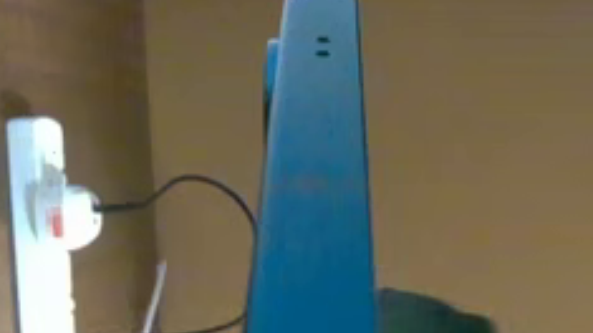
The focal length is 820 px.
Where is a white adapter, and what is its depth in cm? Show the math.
Pixel: (56, 220)
Opposite edges: (14, 244), (92, 240)
Apparent size = √((92 - 14)² + (244 - 240)²) = 78 px
True size ≈ 6.2 cm
Distance = focal length × true size / apparent size = 820 × 6.2 / 78 = 65.2 cm
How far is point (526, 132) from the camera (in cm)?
99.7
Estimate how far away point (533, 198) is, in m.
1.006
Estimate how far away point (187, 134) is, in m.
1.057
